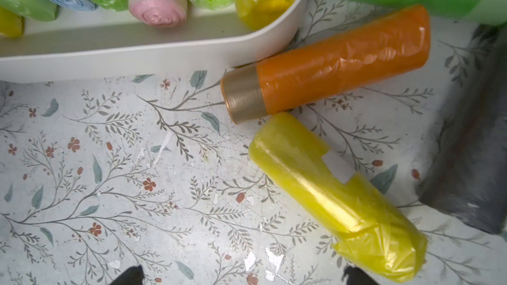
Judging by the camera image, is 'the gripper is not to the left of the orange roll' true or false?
false
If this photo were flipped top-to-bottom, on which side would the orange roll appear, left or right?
right
